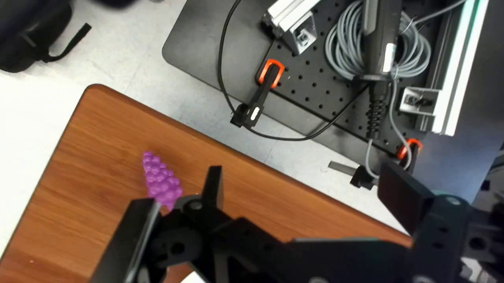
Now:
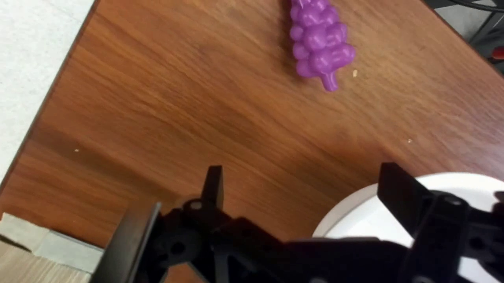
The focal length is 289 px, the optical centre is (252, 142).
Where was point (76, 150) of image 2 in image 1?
[31, 261]
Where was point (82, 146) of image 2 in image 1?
[34, 258]
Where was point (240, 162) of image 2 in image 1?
hidden
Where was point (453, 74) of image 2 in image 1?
[257, 185]
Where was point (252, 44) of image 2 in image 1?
[130, 188]
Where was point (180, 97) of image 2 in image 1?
[91, 222]
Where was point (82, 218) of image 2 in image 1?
out of view
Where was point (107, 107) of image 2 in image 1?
[48, 234]
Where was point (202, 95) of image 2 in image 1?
[104, 219]
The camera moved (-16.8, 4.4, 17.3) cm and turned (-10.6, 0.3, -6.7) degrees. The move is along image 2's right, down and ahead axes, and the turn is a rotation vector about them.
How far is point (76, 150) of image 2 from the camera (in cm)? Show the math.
Match in image 1: (31, 261)
Lens distortion: small
Corrected for the turn = (31, 261) rotated by (10.6, -0.3, 6.7) degrees = (30, 178)
Parallax in x = 30 - 76 = -46 px
Pixels from centre = 30 - 252 = -222 px
Depth = (focal length * move right - pixels from centre * move ahead) / parallax = (289 * (-16.8) - (-222) * 17.3) / (-46) = (-4855.2 - (-3840.6)) / (-46) = -1014.6 / (-46) = 22.1 cm
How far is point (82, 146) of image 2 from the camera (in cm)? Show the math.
Match in image 1: (34, 258)
Lens distortion: small
Corrected for the turn = (34, 258) rotated by (10.6, -0.3, 6.7) degrees = (33, 175)
Parallax in x = 33 - 82 = -49 px
Pixels from centre = 33 - 252 = -219 px
Depth = (focal length * move right - pixels from centre * move ahead) / parallax = (289 * (-16.8) - (-219) * 17.3) / (-49) = (-4855.2 - (-3788.7)) / (-49) = -1066.5 / (-49) = 21.8 cm
